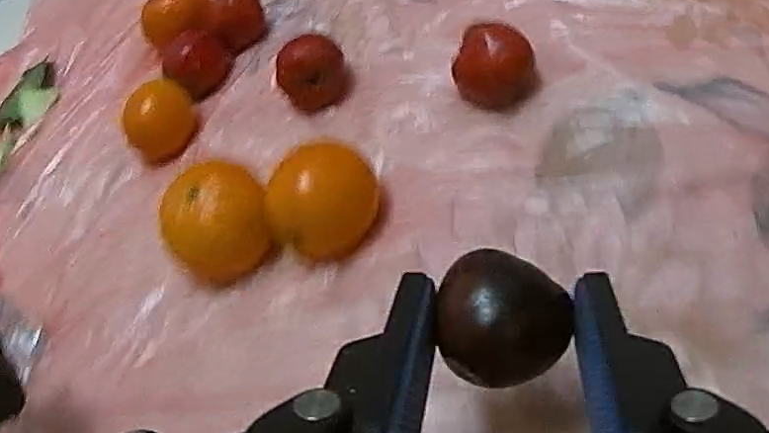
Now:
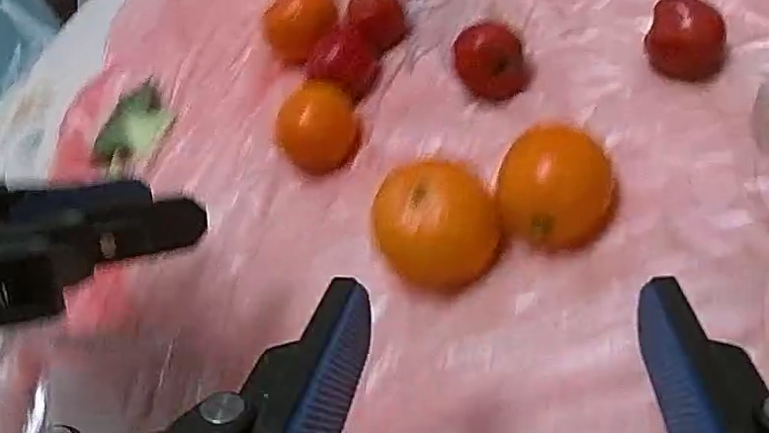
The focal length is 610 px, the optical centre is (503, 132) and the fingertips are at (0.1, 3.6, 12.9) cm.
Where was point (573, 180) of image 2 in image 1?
[327, 197]
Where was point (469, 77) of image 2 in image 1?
[286, 87]
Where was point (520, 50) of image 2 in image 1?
[340, 65]
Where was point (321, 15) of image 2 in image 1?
[189, 12]
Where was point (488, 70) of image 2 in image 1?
[302, 82]
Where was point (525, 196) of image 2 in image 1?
[283, 206]
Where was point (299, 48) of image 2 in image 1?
[162, 42]
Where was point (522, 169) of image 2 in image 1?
[287, 180]
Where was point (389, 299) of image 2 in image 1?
[172, 283]
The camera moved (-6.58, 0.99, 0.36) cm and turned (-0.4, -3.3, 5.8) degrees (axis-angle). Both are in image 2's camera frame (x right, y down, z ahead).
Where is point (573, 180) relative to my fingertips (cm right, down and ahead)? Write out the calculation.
In image 1: (327, 197)
Lens distortion: small
Without the rotation = (327, 197) rotated by (0.4, 3.3, -5.8) degrees = (372, 207)
Shift in x = 372 − 573 = -201 px
Pixels from centre = 372 − 503 = -131 px
Depth = (focal length × move right − pixels from centre × move ahead) ÷ shift = (610 × (-6.58) − (-131) × 0.36) ÷ (-201) = (-4013.8 − (-47.16)) ÷ (-201) = -3966.64 ÷ (-201) = 19.7 cm
Right of the camera = (x − centre x) × depth ÷ focal length = (573 − 503) × 19.7 ÷ 610 = 2.3 cm
Down from the camera = (y − centre y) × depth ÷ focal length = (180 − 132) × 19.7 ÷ 610 = 1.6 cm
Offset = (right, down, depth) − fingertips = (2.3, 1.6, 19.7) − (0.1, 3.6, 12.9) = (2.2, -2.0, 6.8) cm
Would closing now pinch that exact spot? no
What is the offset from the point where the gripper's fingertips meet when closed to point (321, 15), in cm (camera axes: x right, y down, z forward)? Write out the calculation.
In image 1: (189, 12)
Lens distortion: too large to triangulate
Depth by eye ≈ 30.5 cm
Right of the camera ≈ -9.5 cm
Down from the camera ≈ -6.1 cm
Offset = (right, down, depth) − fingertips = (-9.5, -6.1, 30.5) − (0.1, 3.6, 12.9) = (-9.6, -9.7, 17.6) cm
Would closing now pinch that exact spot? no
